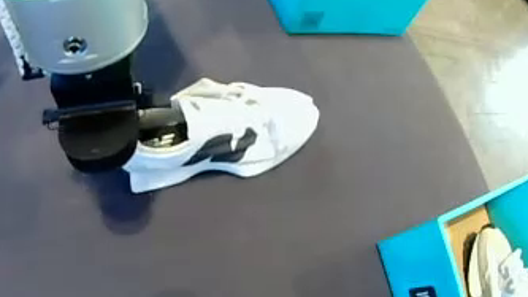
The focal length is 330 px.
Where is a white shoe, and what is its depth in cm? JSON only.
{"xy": [219, 132], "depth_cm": 38.5}
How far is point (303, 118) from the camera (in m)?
0.452
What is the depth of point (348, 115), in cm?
53.5
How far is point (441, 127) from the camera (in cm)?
57.5
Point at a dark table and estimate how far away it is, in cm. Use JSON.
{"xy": [232, 269], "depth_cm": 42.6}
